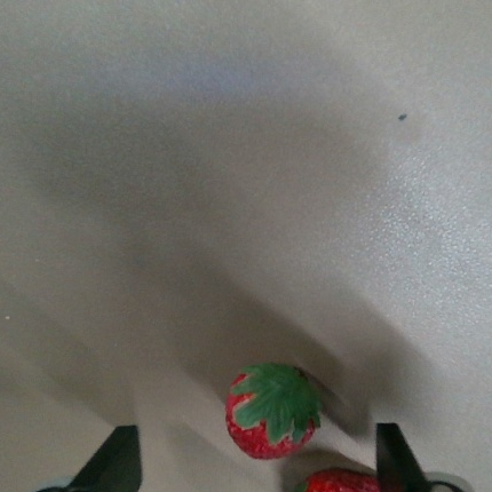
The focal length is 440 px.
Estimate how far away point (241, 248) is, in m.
0.148
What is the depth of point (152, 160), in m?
0.143
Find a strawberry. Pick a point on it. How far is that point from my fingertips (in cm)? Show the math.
Where the fingertips would meet: at (258, 437), depth ≈ 16.4 cm
Strawberry: at (271, 410), depth ≈ 13.9 cm
Forward = object depth - fingertip depth = 13.9 - 16.4 = -2.5 cm
Right of the fingertips ≈ 0.6 cm
Down from the fingertips ≈ -1.8 cm
Total distance = sqrt(forward^2 + right^2 + down^2) = sqrt((-2.5)^2 + 0.6^2 + (-1.8)^2) = 3.1 cm
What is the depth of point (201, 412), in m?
0.163
